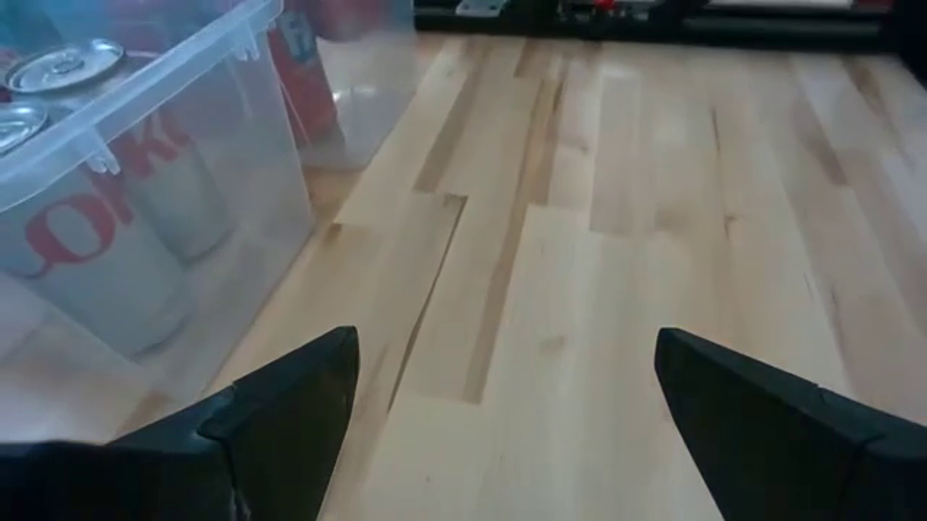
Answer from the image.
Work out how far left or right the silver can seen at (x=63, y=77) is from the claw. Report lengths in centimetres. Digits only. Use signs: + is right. -21
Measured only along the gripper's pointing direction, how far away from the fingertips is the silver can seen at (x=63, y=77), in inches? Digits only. 6
